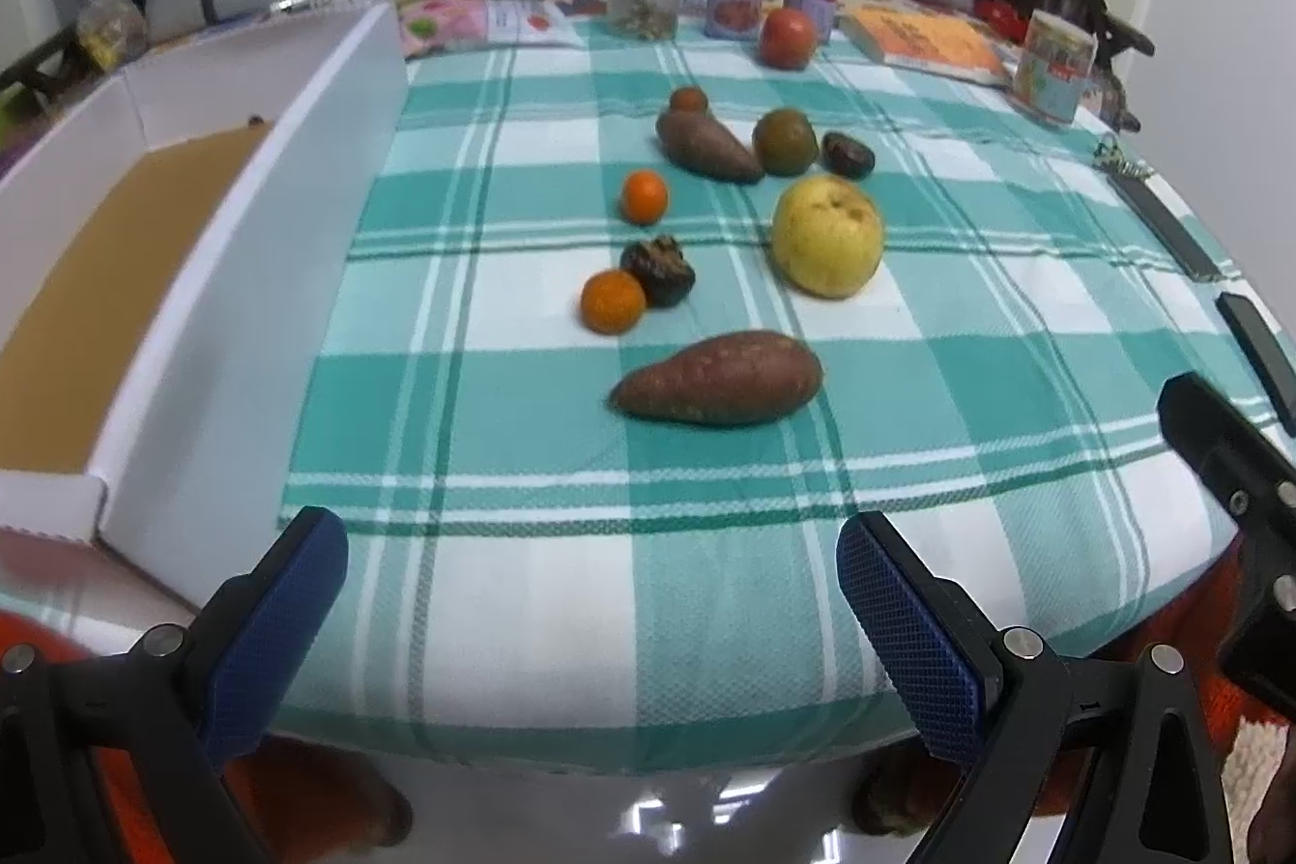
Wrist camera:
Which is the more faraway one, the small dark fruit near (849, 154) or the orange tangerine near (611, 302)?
the small dark fruit

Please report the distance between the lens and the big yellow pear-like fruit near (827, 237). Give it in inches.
11.3 in

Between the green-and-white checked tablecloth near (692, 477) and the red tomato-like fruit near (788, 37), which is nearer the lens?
the green-and-white checked tablecloth

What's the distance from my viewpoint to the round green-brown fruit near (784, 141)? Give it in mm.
379 mm

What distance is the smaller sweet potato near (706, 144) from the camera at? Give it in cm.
37.9 cm

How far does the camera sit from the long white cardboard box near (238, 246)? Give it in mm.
205 mm

